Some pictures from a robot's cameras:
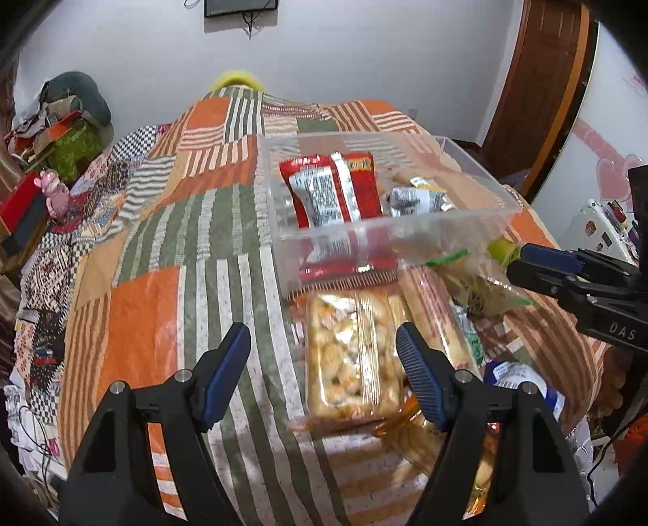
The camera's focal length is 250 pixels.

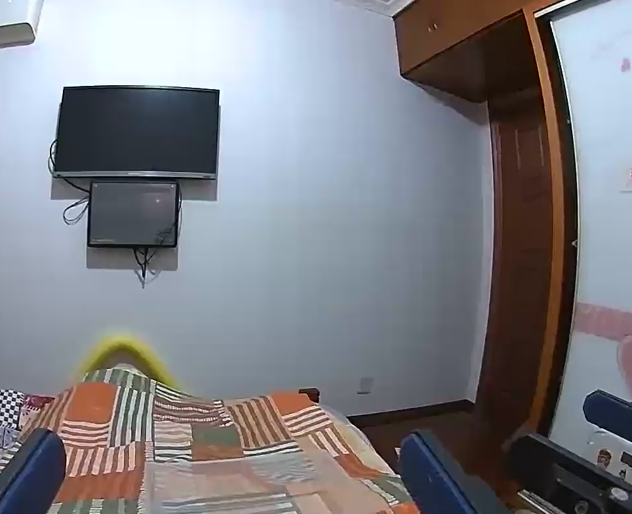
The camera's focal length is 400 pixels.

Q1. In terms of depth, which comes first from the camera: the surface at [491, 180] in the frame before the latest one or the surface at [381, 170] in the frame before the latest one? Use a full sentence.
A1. The surface at [491, 180] in the frame before the latest one is closer to the camera.

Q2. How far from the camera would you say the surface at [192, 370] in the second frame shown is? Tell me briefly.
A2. Looks like 1760 millimetres.

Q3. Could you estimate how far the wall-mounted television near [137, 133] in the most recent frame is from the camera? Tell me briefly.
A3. I'd estimate 1580 millimetres.

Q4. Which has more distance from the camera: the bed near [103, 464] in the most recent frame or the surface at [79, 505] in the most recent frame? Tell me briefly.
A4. It's the bed near [103, 464] in the most recent frame.

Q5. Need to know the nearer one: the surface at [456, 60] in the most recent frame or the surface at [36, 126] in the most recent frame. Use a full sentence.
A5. The nearer one is the surface at [36, 126] in the most recent frame.

